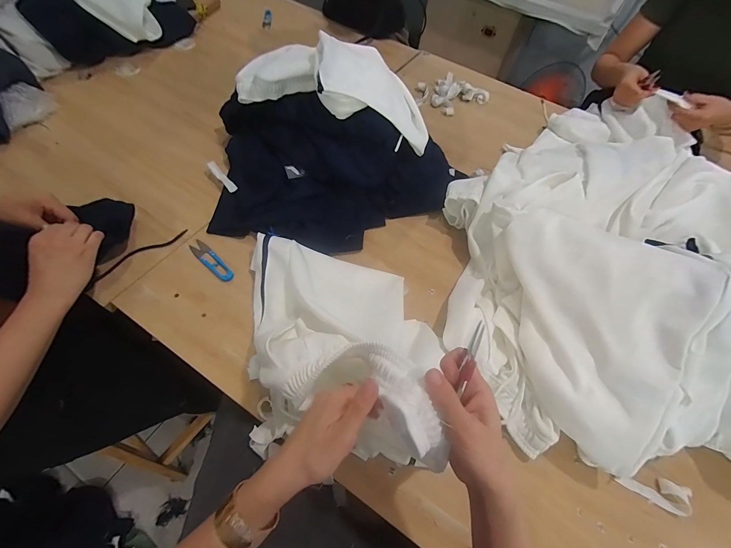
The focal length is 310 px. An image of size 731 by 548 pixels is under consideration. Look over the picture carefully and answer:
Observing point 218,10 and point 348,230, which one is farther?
point 218,10

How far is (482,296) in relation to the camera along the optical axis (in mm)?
572

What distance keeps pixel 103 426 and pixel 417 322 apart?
1.815 feet

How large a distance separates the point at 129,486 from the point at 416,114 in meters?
1.380

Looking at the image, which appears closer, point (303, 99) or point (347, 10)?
point (303, 99)

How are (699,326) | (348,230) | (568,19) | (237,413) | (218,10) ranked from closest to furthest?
(699,326) → (237,413) → (348,230) → (218,10) → (568,19)

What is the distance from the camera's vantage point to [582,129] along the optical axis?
806mm

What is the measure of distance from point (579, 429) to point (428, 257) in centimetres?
36.8

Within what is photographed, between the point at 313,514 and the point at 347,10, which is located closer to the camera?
the point at 313,514

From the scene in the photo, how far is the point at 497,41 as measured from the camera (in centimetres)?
167.2

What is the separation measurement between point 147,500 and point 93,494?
6.13 inches

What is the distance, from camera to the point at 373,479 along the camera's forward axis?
435mm

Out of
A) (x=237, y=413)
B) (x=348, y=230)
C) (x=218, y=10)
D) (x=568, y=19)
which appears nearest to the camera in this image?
(x=237, y=413)

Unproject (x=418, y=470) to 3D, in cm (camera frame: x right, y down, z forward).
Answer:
(7.5, 27.7, 43.8)

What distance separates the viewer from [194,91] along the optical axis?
84.1cm

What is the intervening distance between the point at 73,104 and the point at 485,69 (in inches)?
74.86

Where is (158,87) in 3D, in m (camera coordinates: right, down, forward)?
(-0.549, -0.494, 0.822)

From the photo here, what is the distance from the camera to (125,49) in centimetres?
87.8

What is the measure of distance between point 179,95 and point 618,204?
3.389 feet

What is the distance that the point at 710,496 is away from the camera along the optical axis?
447 millimetres

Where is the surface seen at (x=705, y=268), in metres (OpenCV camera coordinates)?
(0.435, -0.008, 0.397)

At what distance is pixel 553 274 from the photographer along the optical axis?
1.534ft

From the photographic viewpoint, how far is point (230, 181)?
0.673 meters
